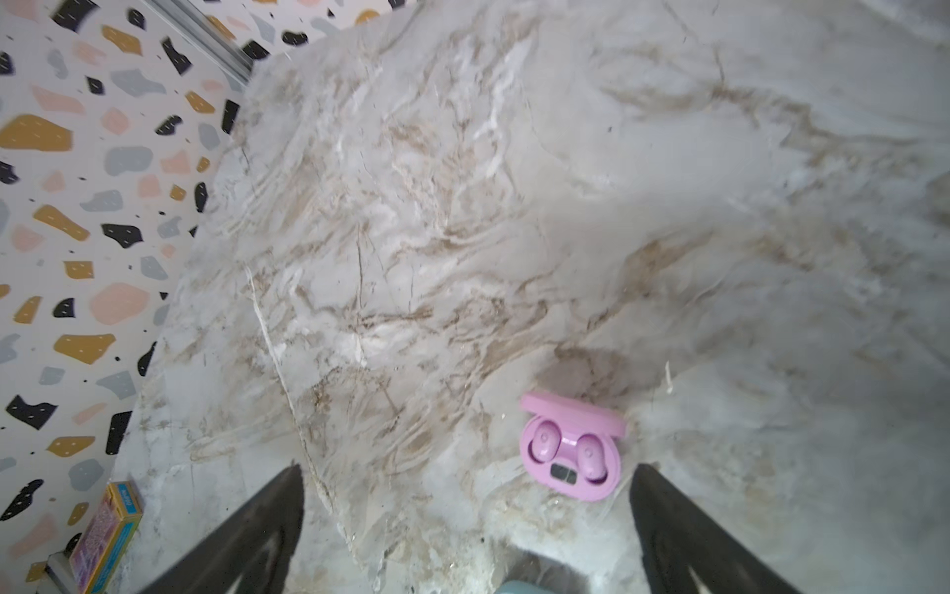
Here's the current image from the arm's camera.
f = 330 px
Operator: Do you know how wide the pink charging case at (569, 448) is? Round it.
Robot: ~6cm
